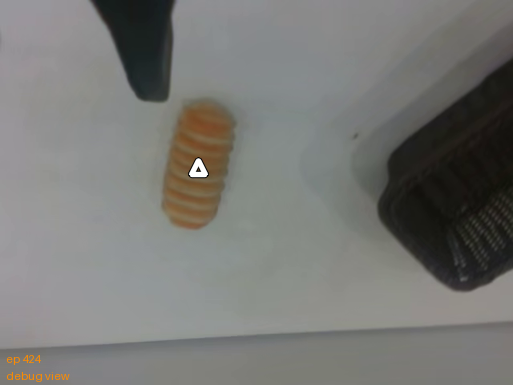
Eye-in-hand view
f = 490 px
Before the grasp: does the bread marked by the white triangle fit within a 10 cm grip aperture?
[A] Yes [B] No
A
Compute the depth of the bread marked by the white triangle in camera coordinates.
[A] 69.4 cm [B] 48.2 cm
B
